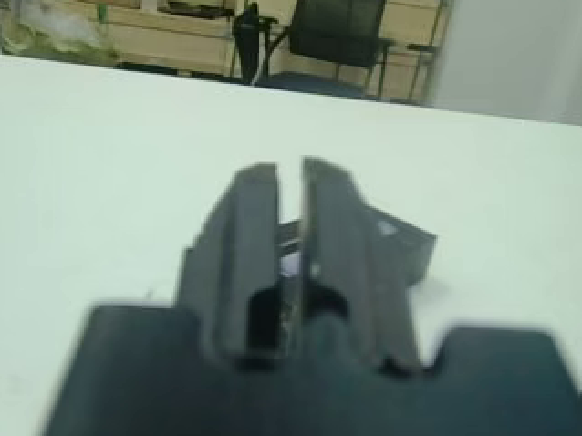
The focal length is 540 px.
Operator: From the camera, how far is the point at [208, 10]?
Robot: 253.2 centimeters
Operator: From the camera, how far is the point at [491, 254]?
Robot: 32.5 centimeters
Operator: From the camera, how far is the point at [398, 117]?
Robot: 61.8 centimeters
